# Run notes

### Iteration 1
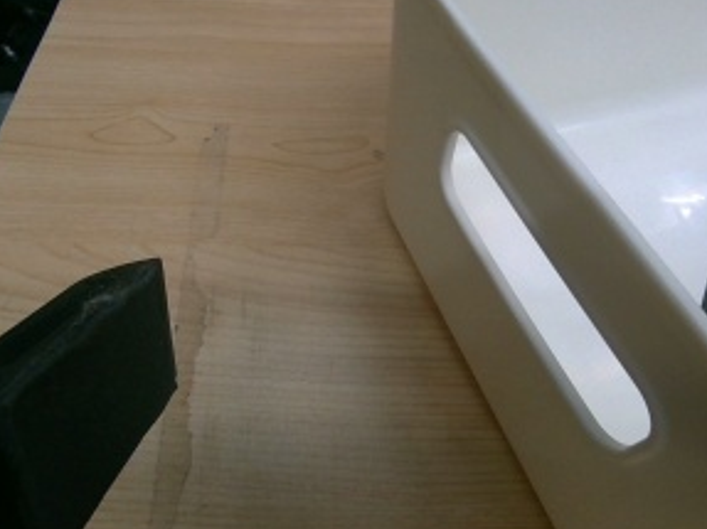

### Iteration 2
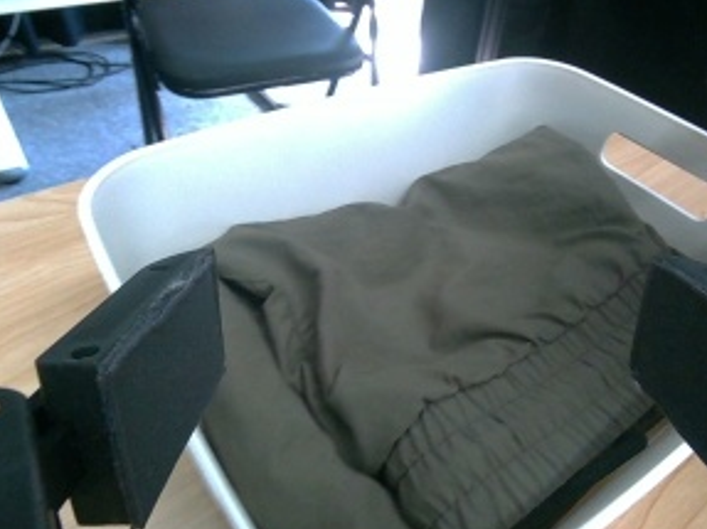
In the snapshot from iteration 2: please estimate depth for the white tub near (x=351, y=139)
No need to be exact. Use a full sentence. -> The distance between the lens and the white tub near (x=351, y=139) is 28 cm.
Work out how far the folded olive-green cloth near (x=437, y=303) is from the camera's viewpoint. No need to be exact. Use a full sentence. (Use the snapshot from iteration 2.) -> Looking through the camera, the folded olive-green cloth near (x=437, y=303) is about 26 cm away.
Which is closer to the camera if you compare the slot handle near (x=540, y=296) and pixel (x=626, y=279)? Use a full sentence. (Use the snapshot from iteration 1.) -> Between the slot handle near (x=540, y=296) and pixel (x=626, y=279), the one closer to the camera is pixel (x=626, y=279).
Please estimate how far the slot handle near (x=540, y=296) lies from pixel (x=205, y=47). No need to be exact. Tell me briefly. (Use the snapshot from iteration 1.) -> The slot handle near (x=540, y=296) and pixel (x=205, y=47) are 18 cm apart.
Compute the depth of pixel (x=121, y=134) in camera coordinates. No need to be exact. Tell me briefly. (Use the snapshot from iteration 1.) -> Pixel (x=121, y=134) sits 21 cm from the camera.
